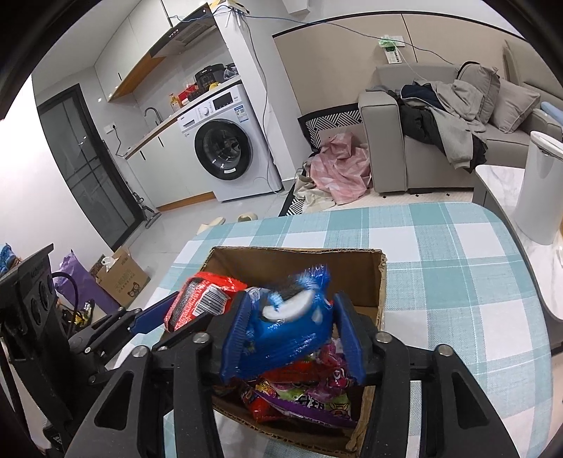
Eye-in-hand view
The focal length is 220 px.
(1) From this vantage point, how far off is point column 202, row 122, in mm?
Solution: 1272 mm.
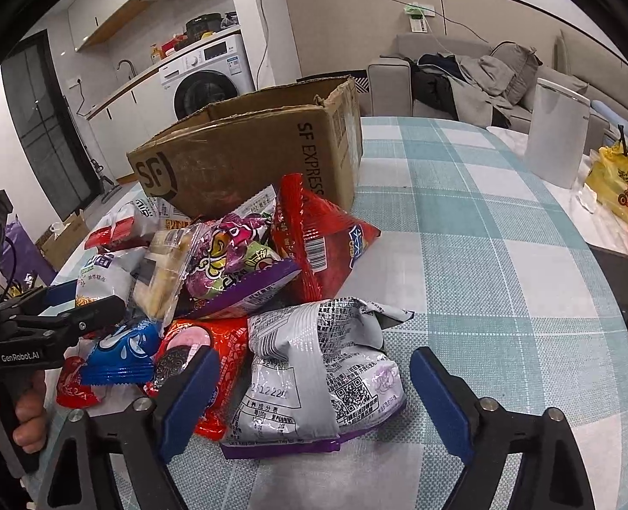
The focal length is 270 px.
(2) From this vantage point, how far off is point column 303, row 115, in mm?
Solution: 138 mm.
